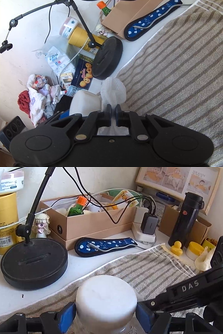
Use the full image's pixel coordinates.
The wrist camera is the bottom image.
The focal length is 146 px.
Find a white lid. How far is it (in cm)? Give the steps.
Position in the image: (106, 294)
Opposite edges: (75, 300), (135, 310)
Size in the image = √((135 - 75)² + (310 - 300)²) = 61 px
True size ≈ 5.2 cm
Distance = focal length × true size / size in the image = 146 × 5.2 / 61 = 12.4 cm
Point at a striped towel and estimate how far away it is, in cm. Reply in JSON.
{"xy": [156, 266], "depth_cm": 37.3}
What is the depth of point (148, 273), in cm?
34.8
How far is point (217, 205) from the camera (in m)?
0.43
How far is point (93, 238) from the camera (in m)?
0.40
